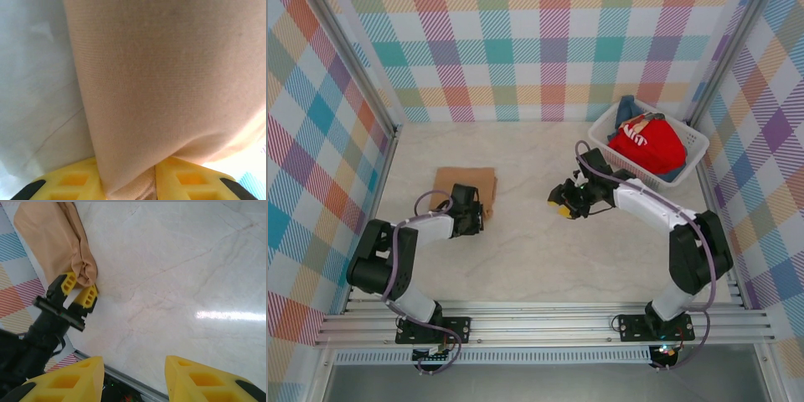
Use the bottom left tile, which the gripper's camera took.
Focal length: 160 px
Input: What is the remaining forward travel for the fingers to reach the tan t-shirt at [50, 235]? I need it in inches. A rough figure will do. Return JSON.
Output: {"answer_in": 10}
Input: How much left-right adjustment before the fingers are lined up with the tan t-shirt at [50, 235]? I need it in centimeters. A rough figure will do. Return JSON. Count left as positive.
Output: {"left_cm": 16}
